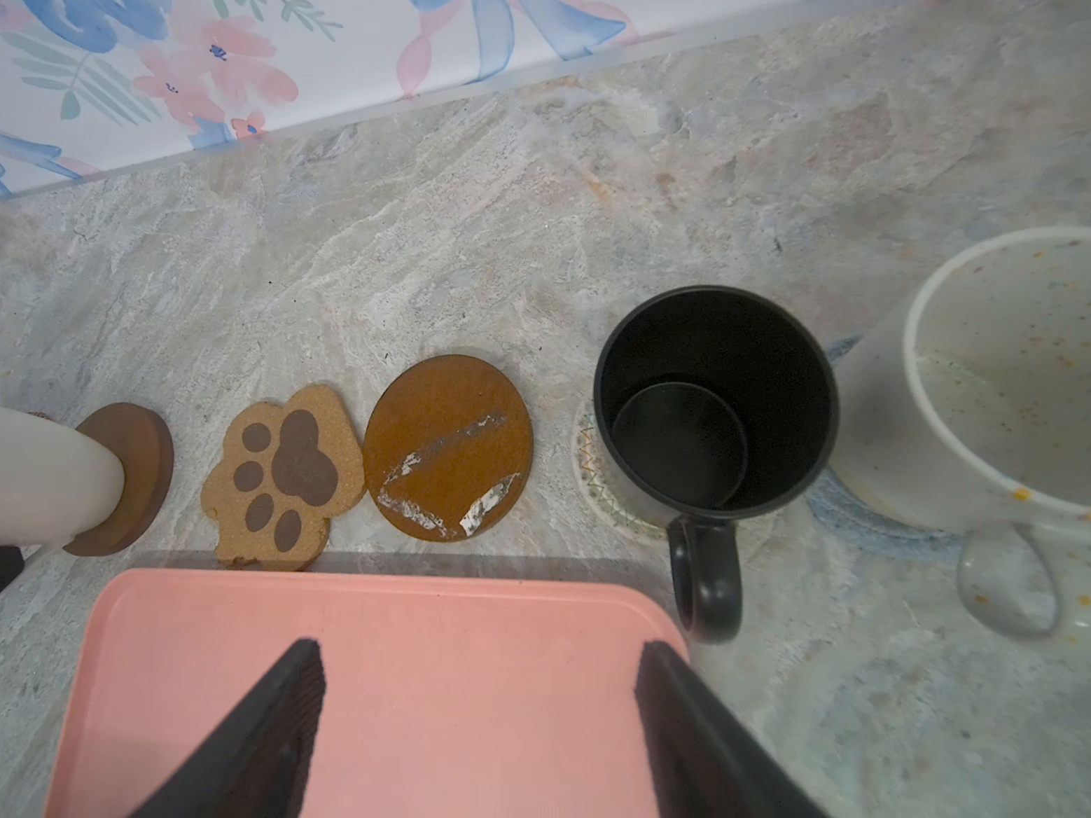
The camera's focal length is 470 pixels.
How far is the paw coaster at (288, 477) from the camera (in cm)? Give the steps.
Physical span ≈ 12.1 cm
Opposite edges: (255, 404), (308, 563)
Span in the image = √((308 − 255)² + (563 − 404)²) = 168 px
Depth = focal length × physical span / span in the image = 470 × 12.1 / 168 = 33.9 cm
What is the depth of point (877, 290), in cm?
26.9
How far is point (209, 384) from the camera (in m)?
0.384
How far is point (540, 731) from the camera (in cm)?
24.7
